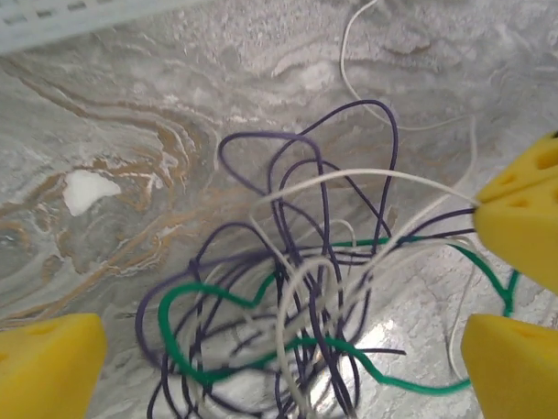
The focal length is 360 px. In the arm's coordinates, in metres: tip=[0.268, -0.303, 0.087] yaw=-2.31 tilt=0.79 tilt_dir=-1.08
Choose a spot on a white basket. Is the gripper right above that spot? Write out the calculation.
White basket: at (26, 13)
Spot straight below the gripper: (230, 323)
Offset right in the image ≈ -0.084 m
Offset up in the image ≈ 0.104 m
Image right, in the arm's axes = (cos(yaw), sin(yaw)) = (cos(-2.31), sin(-2.31)) = (-0.674, -0.739)
Image up, in the arm's axes = (-sin(yaw), cos(yaw)) = (0.739, -0.674)
Move = offset right × image right + offset up × image up = -0.084 × (-0.674, -0.739) + 0.104 × (0.739, -0.674) = (0.133, -0.008) m
Goal = tip + move = (0.268, -0.303) + (0.133, -0.008) = (0.401, -0.311) m
Distance to move = √(0.133² + (-0.008)²) = 0.133 m
Lined up (within 0.02 m)? 0.133 ≥ 0.02, so no
